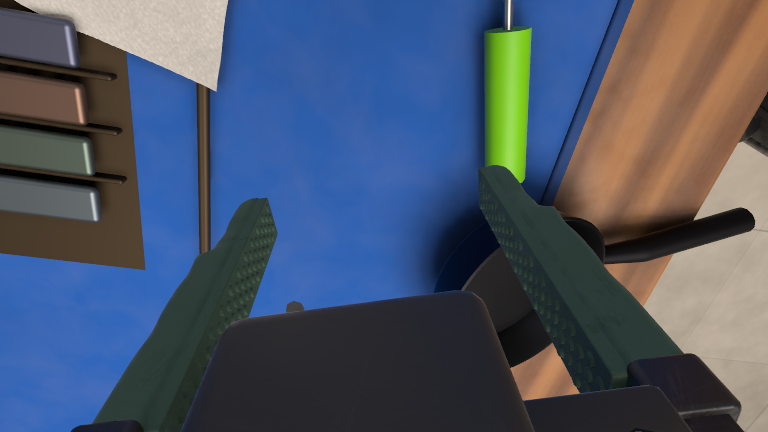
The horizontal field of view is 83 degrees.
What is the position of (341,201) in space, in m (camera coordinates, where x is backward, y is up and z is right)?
(-0.331, 0.011, -0.033)

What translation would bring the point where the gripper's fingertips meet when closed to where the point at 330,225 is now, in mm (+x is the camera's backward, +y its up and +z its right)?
(-172, -13, -39)

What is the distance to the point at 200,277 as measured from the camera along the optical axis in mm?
119

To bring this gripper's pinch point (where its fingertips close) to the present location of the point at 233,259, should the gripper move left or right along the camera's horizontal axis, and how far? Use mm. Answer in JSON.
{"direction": "left", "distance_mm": 41}

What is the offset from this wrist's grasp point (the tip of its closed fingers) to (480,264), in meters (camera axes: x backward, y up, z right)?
(-0.116, -0.038, 0.067)

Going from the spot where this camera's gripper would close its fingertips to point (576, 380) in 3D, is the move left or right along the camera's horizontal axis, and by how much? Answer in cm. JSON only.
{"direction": "right", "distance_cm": 4.4}

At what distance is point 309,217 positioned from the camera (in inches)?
13.24

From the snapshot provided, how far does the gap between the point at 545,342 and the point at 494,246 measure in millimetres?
145

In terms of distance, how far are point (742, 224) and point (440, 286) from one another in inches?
10.23

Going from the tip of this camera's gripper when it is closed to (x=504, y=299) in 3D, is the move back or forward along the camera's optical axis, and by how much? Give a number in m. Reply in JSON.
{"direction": "forward", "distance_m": 0.201}

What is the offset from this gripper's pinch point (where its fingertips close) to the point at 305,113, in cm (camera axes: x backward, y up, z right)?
(-13.0, 6.5, -5.1)

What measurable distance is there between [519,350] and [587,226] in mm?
130

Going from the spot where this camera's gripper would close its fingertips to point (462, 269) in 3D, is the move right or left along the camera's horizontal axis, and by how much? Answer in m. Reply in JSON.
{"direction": "right", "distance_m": 0.058}

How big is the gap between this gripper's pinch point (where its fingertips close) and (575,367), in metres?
0.097

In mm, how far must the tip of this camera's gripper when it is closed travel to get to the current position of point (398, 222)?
174

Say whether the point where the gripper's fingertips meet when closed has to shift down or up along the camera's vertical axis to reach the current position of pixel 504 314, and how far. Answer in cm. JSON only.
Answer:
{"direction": "down", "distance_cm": 9.3}

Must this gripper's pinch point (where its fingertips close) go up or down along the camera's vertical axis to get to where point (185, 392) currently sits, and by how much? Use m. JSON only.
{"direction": "down", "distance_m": 0.041}

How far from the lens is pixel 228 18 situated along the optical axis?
10.58 inches

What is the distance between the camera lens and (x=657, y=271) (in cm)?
39.4

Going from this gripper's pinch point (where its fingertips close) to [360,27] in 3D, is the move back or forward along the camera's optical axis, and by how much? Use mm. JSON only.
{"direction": "forward", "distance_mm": 106}
